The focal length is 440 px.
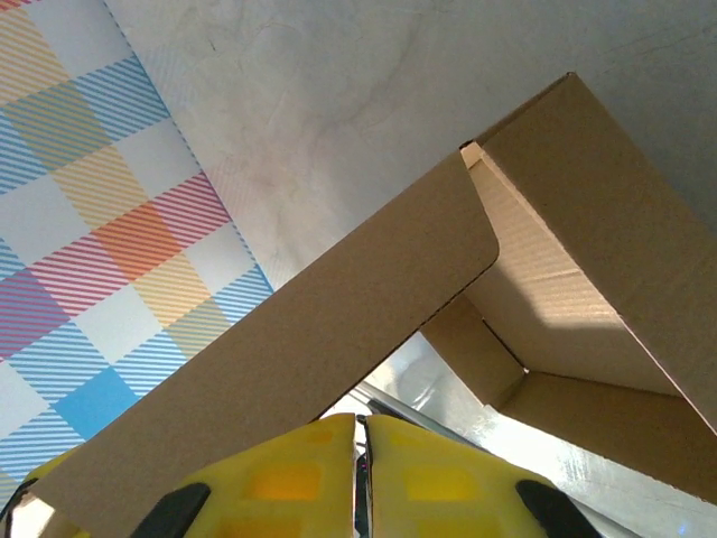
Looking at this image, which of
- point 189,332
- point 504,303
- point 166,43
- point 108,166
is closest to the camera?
point 504,303

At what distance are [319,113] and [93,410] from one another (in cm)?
56.5

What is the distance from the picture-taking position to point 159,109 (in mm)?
623

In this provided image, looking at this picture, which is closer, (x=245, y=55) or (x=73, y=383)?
(x=245, y=55)

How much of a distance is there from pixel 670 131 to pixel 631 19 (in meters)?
0.04

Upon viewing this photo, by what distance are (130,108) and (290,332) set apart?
619 mm

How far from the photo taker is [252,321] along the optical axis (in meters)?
0.11

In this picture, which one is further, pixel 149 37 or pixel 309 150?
pixel 149 37

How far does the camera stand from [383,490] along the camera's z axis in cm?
6.2

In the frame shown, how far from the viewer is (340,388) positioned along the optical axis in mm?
111

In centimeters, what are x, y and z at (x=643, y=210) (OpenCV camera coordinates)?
(8.1, -1.7, 12.1)

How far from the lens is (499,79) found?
7.97 inches

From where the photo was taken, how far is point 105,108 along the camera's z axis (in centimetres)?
58.5

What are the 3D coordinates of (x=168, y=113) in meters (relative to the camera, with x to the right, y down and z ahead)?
(-0.267, -0.226, 0.631)

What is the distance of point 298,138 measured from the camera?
0.37m

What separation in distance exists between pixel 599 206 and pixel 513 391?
222 millimetres

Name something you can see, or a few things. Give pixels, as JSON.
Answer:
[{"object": "paper box", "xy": [560, 303]}]

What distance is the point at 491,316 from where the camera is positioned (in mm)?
300
